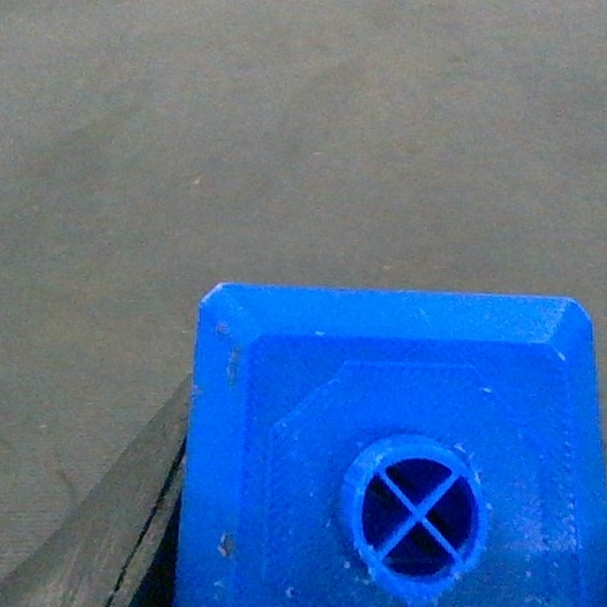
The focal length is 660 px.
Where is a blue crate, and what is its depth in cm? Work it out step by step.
Position in the image: (393, 448)
Edges: (187, 445), (601, 445)
Size in the image = 601 - 187 = 414 px
Actual size ~ 4.3 cm
Distance from the camera = focal length * actual size / size in the image = 660 * 4.3 / 414 = 6.9 cm
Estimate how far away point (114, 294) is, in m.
0.438
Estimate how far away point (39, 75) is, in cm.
71.0
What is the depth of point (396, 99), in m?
0.618
